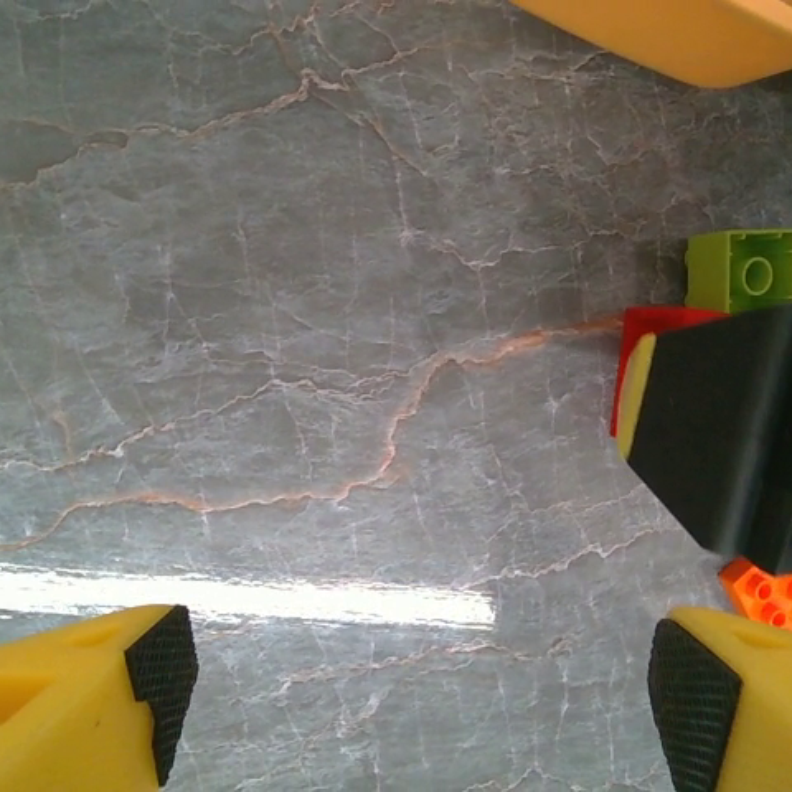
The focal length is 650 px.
Would a gripper entering from the left border of the photo reach the green lego at column 743, row 268 sooner than one entering from the right border? Answer in JSON. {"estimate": "no"}
If the robot grabbed at the view's centre and missed the orange lego at column 777, row 596, which way should the next attempt move, right or left? Answer in JSON. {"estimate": "right"}
